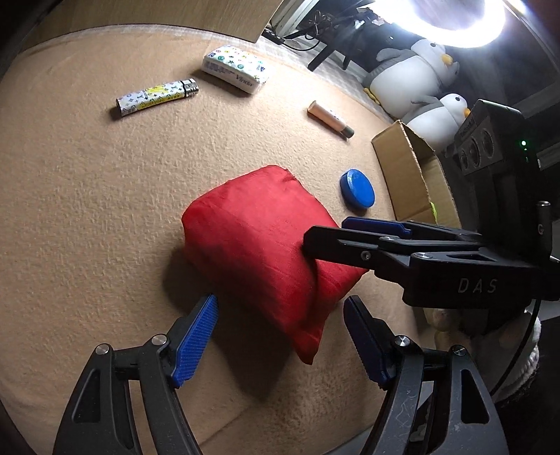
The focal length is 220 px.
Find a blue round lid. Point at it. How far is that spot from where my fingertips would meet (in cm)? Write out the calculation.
Where the fingertips would meet: at (280, 287), depth ~ 13.1 cm
Blue round lid: at (356, 188), depth ~ 24.1 cm
Forward = object depth - fingertip depth = 24.1 - 13.1 = 11.0 cm
Right of the fingertips ~ 9.0 cm
Down from the fingertips ~ -8.4 cm
Total distance = sqrt(forward**2 + right**2 + down**2) = sqrt(11.0**2 + 9.0**2 + (-8.4)**2) = 16.5 cm
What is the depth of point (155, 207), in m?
0.138
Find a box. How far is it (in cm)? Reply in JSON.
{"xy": [413, 173], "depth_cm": 26.9}
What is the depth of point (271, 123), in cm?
22.4
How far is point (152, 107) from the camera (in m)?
0.156
